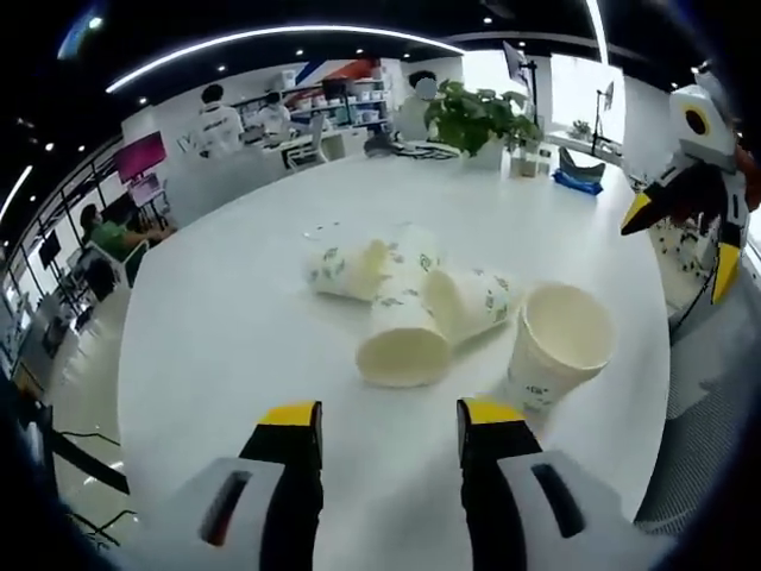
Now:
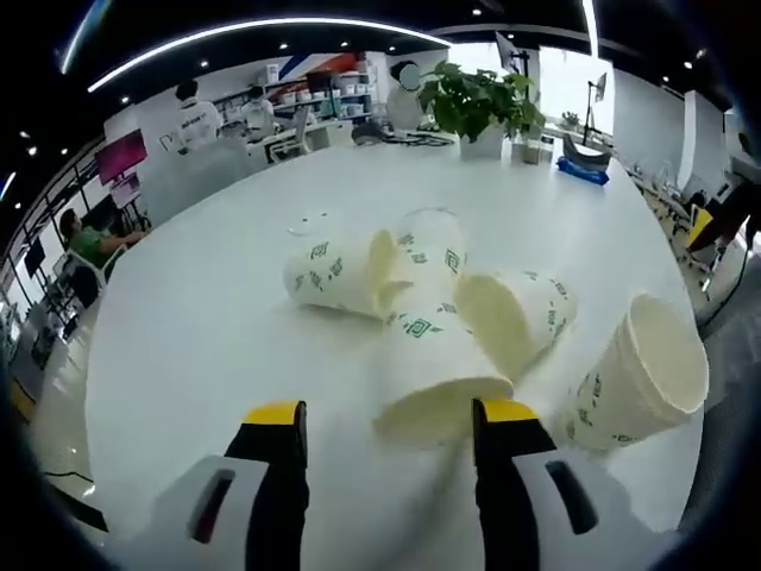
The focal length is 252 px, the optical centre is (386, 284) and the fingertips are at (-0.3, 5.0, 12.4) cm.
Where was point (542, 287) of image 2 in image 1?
[485, 280]
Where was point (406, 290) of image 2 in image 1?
[388, 281]
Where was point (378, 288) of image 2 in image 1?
[370, 280]
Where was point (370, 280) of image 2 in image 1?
[365, 274]
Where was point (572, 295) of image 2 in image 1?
[515, 288]
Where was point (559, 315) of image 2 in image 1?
[498, 302]
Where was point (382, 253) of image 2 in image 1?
[374, 256]
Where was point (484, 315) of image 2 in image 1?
[439, 300]
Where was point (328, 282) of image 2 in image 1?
[336, 276]
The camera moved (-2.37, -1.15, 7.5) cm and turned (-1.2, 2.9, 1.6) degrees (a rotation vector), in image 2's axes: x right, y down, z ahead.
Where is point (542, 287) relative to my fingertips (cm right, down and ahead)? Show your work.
Same point in image 1: (485, 280)
Lens distortion: too large to triangulate
Depth ≈ 14.0 cm
Right of the camera ≈ 10.1 cm
Down from the camera ≈ 0.2 cm
Offset = (right, down, depth) − fingertips = (10.1, 0.2, 14.0) − (-0.3, 5.0, 12.4) = (10.4, -4.8, 1.6) cm
Between the fingers? no
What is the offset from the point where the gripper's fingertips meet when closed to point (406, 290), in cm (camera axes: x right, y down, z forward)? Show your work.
Same point in image 1: (388, 281)
Lens distortion: small
With the camera's turn undone = (388, 281) rotated by (1.2, -2.9, -1.6) degrees = (375, 276)
Disparity in x = 375 − 406 = -31 px
Pixels from centre = 375 − 386 = -11 px
Depth = (focal length × move right − pixels from centre × move ahead) / disparity = (252 × (-2.37) − (-11) × 7.5) / (-31) = (-597.24 − (-82.5)) / (-31) = -514.74 / (-31) = 16.6 cm
Right of the camera = (x − centre x) × depth / focal length = (406 − 386) × 16.6 / 252 = 1.3 cm
Down from the camera = (y − centre y) × depth / focal length = (290 − 284) × 16.6 / 252 = 0.4 cm
Offset = (right, down, depth) − fingertips = (1.3, 0.4, 16.6) − (-0.3, 5.0, 12.4) = (1.6, -4.6, 4.2) cm
Between the fingers? no
